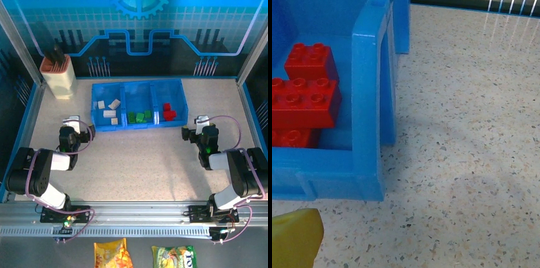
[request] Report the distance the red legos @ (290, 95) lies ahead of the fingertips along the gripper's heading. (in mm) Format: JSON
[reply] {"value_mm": 91}
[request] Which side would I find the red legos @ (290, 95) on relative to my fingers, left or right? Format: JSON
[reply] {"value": "left"}
